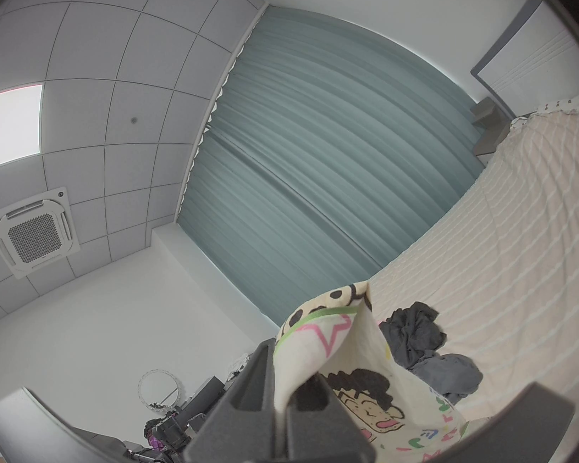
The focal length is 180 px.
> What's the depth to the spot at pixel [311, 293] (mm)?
2097
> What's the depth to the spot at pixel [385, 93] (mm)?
1243
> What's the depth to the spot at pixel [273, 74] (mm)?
1543
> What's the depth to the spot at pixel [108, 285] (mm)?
1772
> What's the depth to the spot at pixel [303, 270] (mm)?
2056
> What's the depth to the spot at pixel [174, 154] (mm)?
1973
